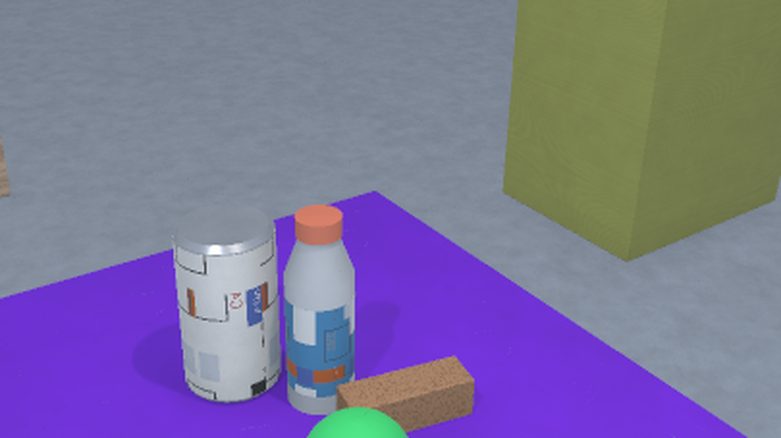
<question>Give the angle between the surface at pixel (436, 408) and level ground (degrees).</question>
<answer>90 degrees</answer>
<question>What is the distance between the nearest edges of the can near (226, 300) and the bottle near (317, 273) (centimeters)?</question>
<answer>1 centimetre</answer>
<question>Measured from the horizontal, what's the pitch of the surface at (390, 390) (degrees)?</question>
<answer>1 degree</answer>
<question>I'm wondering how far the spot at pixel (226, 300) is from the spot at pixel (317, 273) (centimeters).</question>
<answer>6 centimetres</answer>
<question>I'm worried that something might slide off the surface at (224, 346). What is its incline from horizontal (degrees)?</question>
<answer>90 degrees</answer>
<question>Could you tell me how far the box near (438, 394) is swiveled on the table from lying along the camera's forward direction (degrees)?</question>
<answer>66 degrees</answer>
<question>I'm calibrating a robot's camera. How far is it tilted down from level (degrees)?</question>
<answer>28 degrees</answer>
